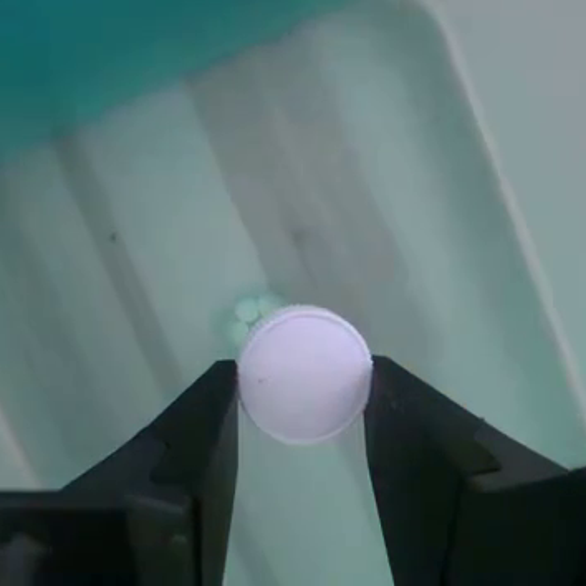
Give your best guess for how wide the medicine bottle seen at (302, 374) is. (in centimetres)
2.5 centimetres

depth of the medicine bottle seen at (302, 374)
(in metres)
0.098 metres

